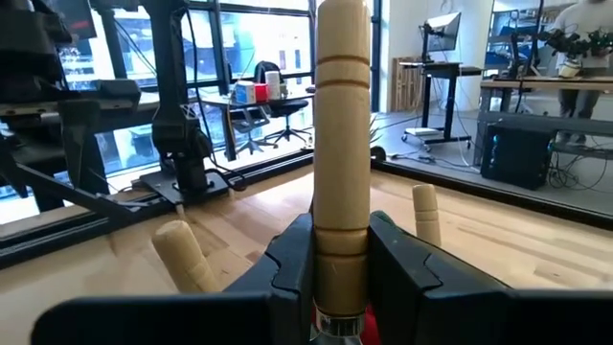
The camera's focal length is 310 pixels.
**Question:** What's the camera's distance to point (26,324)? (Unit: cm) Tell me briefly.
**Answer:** 33.1 centimetres or so.

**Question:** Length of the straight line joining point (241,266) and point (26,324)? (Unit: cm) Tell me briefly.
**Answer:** Around 23.3 centimetres, point to point.

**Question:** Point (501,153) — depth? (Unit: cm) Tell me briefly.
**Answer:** It's roughly 284.8 centimetres from the lens.

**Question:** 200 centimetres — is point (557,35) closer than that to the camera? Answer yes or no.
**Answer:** no

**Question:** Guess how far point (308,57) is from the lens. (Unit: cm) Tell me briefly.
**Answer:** Depth: 487.5 centimetres.

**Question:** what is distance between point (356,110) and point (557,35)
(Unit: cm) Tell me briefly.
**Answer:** I get 409.0 centimetres.

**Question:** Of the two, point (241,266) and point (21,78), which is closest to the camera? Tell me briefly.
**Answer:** point (21,78)

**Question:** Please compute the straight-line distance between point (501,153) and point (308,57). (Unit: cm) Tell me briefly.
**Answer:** They're about 317.6 centimetres apart.

